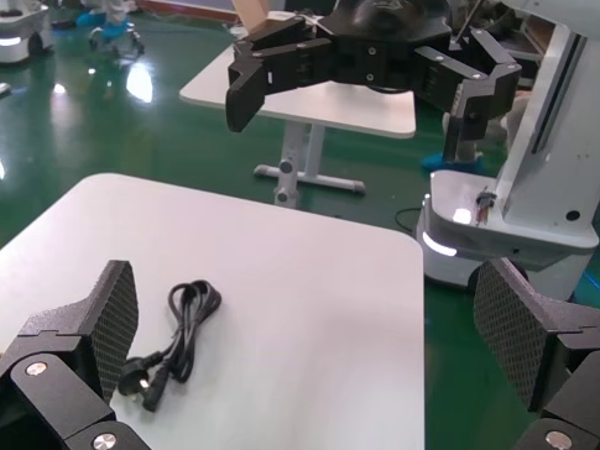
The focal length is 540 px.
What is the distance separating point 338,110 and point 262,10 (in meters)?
0.547

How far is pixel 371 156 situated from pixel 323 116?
1.659 metres

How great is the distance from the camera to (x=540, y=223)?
6.344 feet

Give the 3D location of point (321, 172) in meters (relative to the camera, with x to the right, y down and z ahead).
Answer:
(0.102, -0.265, 2.757)

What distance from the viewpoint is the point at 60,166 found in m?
2.397

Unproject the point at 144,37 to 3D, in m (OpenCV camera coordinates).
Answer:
(-1.294, -1.552, 4.425)

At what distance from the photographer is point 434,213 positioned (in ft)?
6.514

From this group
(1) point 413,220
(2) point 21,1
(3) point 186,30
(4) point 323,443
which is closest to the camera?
(4) point 323,443

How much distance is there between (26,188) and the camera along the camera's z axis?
7.246 feet

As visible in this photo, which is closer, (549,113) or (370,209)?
(549,113)

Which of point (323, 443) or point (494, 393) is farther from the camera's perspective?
point (494, 393)

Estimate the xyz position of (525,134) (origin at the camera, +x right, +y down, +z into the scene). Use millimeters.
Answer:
(749, -303, 1851)

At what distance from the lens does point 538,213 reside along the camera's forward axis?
1912 mm

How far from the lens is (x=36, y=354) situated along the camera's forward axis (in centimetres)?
10.5

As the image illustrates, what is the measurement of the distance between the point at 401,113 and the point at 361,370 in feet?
3.252

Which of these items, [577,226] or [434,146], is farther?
[434,146]

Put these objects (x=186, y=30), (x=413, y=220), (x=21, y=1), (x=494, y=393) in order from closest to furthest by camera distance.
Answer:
(x=494, y=393)
(x=413, y=220)
(x=21, y=1)
(x=186, y=30)

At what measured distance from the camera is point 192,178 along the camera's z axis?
8.058ft

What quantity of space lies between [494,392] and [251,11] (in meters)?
1.421

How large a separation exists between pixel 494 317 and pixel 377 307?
60.0cm

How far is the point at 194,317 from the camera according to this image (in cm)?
65.9

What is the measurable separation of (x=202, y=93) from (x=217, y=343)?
0.887 m

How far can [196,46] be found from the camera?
4.352m
